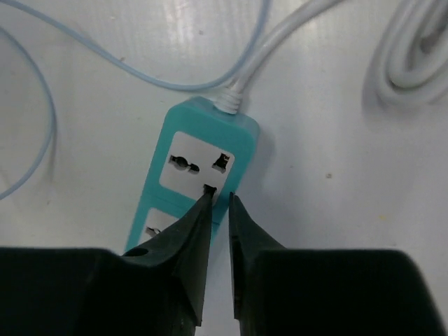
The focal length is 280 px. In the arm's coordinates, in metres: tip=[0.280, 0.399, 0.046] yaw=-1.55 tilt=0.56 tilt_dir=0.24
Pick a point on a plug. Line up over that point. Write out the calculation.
Plug: at (206, 147)
Where the gripper would land: (220, 199)
Gap right in the picture ≈ -0.006 m
Gap up in the picture ≈ 0.029 m
Picture right, in the arm's axes = (cos(yaw), sin(yaw)) = (cos(-1.55), sin(-1.55)) = (0.021, -1.000)
Picture up, in the arm's axes = (-sin(yaw), cos(yaw)) = (1.000, 0.021)
Move = gap right × picture right + gap up × picture up = -0.006 × (0.021, -1.000) + 0.029 × (1.000, 0.021) = (0.029, 0.007) m
New position = tip + move = (0.280, 0.399) + (0.029, 0.007) = (0.309, 0.406) m
Distance to move = √(0.029² + 0.007²) = 0.030 m
Already lined up (within 0.02 m)? 0.030 ≥ 0.02, so no
